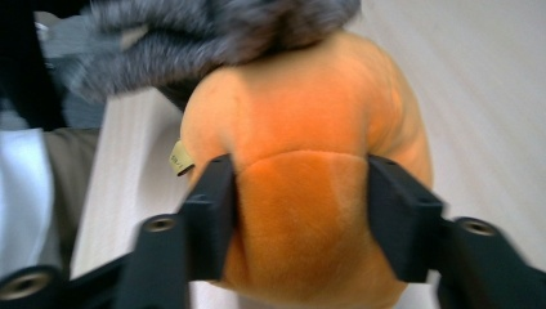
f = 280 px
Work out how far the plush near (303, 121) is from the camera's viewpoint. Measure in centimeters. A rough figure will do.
9 cm
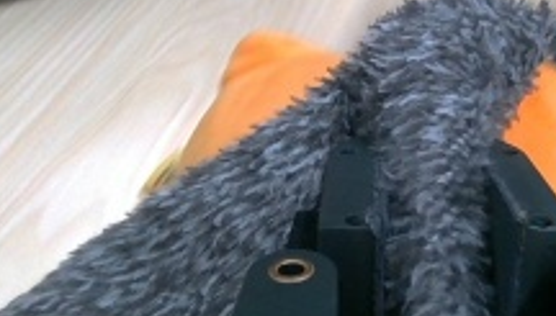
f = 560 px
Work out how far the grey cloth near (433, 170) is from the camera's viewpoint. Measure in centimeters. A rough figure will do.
9 cm
